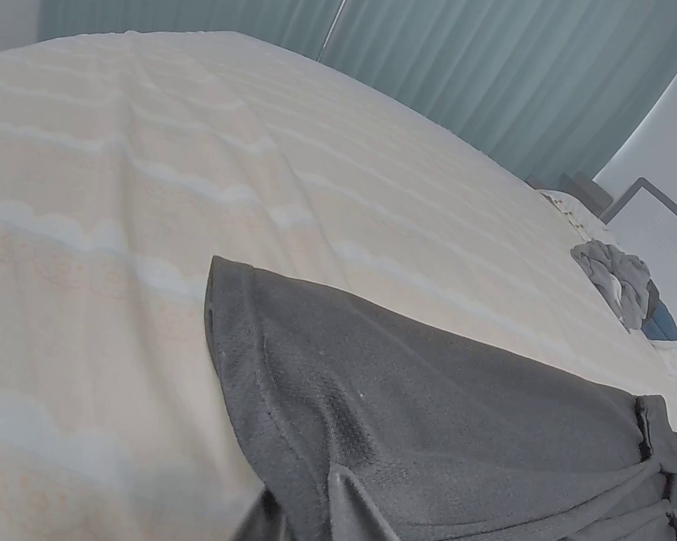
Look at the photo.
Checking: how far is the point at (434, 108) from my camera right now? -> 144.5 centimeters
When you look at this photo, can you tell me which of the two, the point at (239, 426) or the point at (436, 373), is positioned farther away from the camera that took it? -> The point at (436, 373)
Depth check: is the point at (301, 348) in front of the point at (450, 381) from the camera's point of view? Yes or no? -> Yes
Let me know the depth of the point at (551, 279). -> 39.3 centimeters
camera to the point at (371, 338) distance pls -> 13.4 centimeters
